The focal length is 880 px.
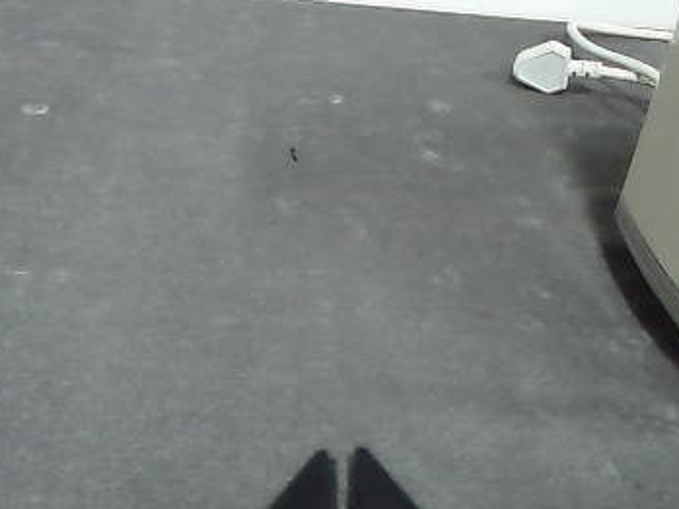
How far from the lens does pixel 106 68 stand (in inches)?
21.64

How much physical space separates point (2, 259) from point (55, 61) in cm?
22.6

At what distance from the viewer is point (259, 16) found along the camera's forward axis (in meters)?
0.671

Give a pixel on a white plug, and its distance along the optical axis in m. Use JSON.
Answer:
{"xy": [551, 67], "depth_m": 0.596}

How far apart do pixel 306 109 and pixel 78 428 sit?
28.9cm

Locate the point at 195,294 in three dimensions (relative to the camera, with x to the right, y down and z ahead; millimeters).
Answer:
(-59, 16, 361)

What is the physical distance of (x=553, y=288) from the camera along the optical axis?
1.289 feet

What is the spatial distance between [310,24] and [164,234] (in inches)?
12.56

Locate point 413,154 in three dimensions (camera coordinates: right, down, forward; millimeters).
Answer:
(42, -56, 496)

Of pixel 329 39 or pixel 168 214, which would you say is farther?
pixel 329 39

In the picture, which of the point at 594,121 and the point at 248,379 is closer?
the point at 248,379

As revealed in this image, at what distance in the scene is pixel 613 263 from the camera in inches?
16.47

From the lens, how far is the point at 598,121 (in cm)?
56.4

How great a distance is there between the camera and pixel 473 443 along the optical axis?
305mm

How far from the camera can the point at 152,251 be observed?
38.5 cm

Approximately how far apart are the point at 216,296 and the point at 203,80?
0.230m

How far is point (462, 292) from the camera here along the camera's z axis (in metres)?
0.384
